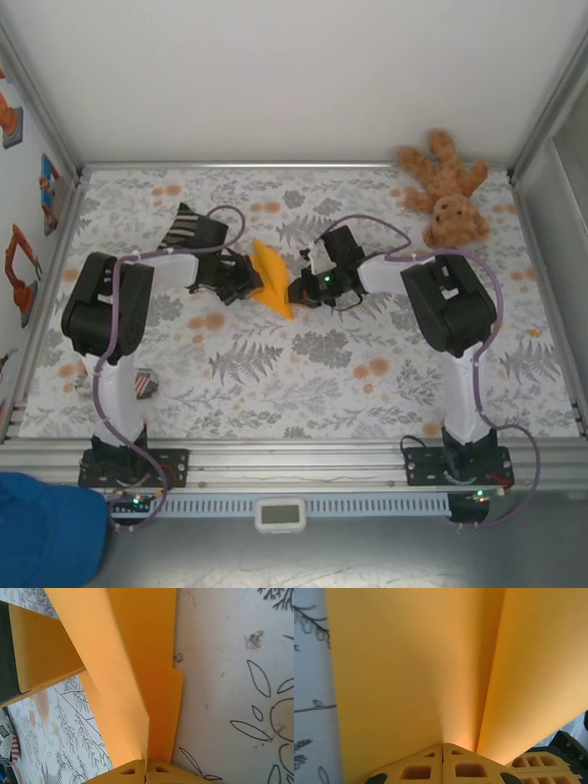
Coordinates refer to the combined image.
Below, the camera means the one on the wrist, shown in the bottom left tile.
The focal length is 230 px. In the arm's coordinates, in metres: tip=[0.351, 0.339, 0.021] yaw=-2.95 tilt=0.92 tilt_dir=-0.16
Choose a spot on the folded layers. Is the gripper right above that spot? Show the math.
Folded layers: at (133, 637)
Where the gripper would land: (155, 766)
Error right in the image ≈ 0.003 m
Error up in the image ≈ 0.053 m
Image right, in the arm's axes = (cos(yaw), sin(yaw)) = (cos(-2.95), sin(-2.95)) = (-0.982, -0.190)
Image up, in the arm's axes = (-sin(yaw), cos(yaw)) = (0.190, -0.982)
Move = error right * image right + error up * image up = 0.003 * (-0.982, -0.190) + 0.053 * (0.190, -0.982) = (0.007, -0.053) m
Goal = tip + move = (0.351, 0.339) + (0.007, -0.053) = (0.358, 0.286) m
Length of the move = sqrt(0.007^2 + (-0.053)^2) = 0.053 m
Lined up (within 0.02 m)? 0.053 >= 0.02, so no
